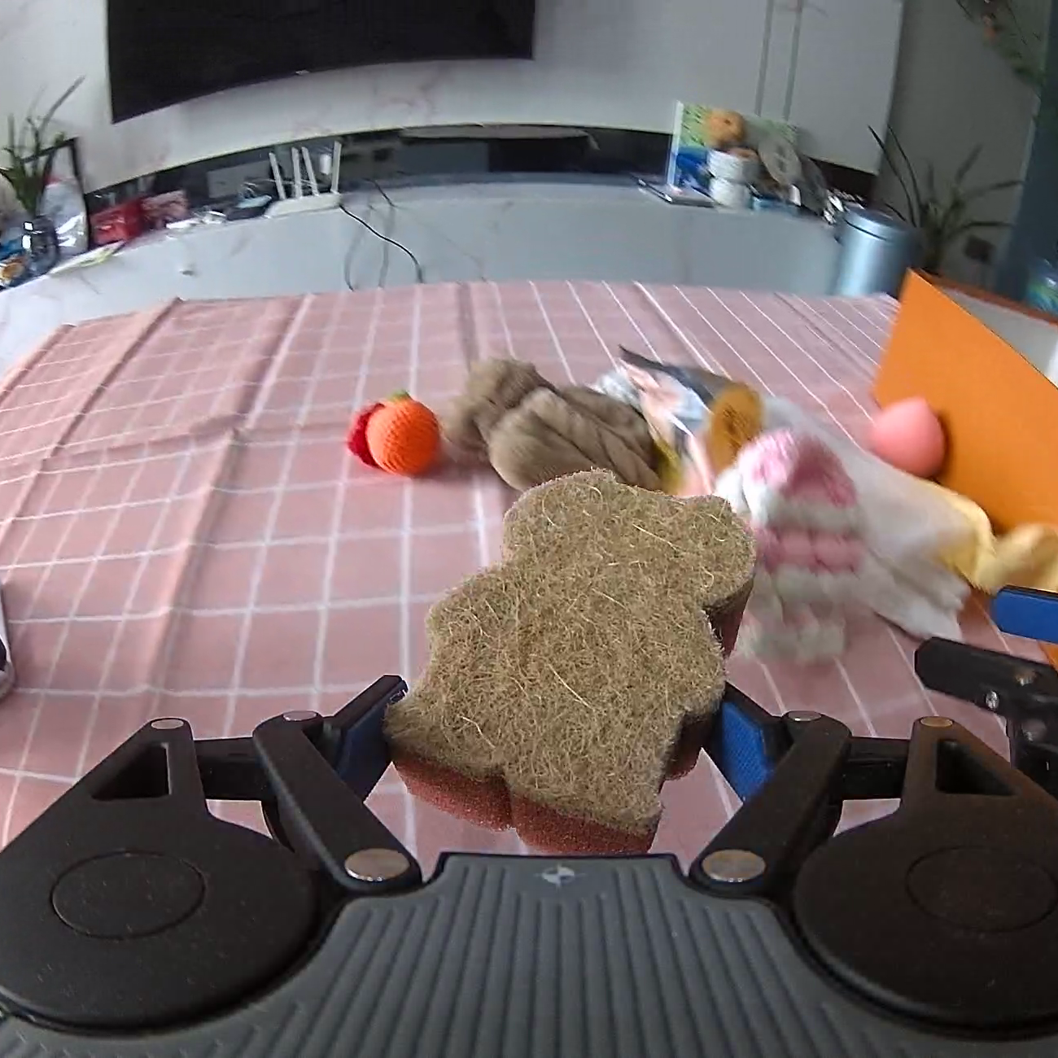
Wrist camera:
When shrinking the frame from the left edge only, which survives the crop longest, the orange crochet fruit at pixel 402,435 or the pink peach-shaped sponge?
the pink peach-shaped sponge
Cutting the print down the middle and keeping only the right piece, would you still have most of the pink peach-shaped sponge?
yes
